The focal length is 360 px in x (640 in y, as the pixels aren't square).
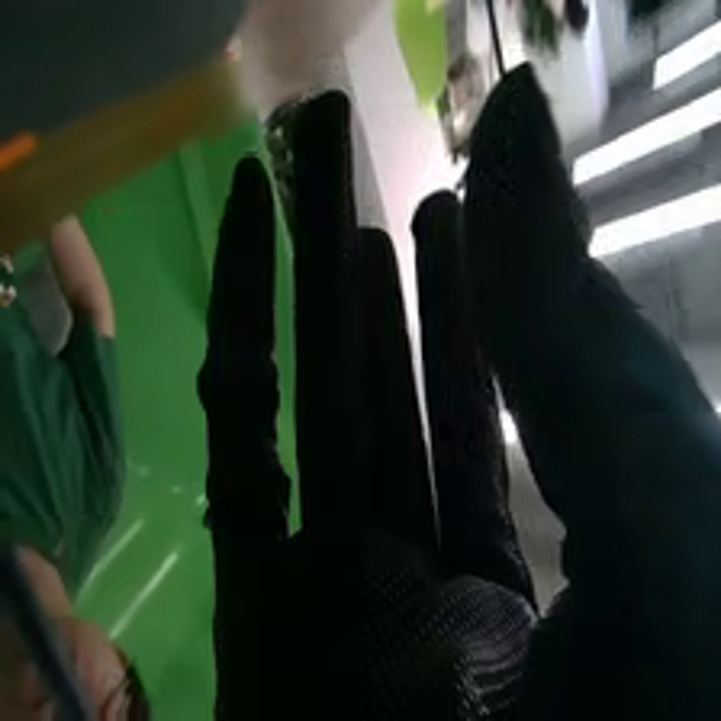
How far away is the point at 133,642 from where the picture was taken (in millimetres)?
1079

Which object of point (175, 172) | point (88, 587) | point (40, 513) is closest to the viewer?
point (40, 513)

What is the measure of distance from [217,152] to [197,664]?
1012mm

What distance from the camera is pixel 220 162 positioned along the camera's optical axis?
4.391 feet

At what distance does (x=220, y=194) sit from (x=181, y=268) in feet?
0.71

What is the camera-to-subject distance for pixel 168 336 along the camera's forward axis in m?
1.18

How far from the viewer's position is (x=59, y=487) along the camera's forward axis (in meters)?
0.67

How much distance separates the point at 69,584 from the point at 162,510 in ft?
1.40

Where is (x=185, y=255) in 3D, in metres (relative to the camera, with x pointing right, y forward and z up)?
(-0.615, 1.244, 0.198)

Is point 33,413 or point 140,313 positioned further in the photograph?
point 140,313

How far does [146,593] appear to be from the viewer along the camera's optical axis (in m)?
1.10

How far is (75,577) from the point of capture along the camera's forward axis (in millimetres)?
731

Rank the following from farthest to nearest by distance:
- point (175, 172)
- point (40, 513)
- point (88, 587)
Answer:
point (175, 172) → point (88, 587) → point (40, 513)

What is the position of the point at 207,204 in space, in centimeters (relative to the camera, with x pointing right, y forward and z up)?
(-56.1, 130.1, 31.1)

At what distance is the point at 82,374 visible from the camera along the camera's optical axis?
0.76 metres

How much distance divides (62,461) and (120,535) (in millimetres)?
432

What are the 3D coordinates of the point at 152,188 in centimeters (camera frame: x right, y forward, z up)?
(-69.0, 118.1, 31.3)

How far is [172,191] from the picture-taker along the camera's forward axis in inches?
48.35

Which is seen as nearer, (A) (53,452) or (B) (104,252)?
(A) (53,452)

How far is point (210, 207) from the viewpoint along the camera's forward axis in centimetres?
131.1

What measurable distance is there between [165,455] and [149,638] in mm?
317

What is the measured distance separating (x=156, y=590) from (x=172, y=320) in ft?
1.58
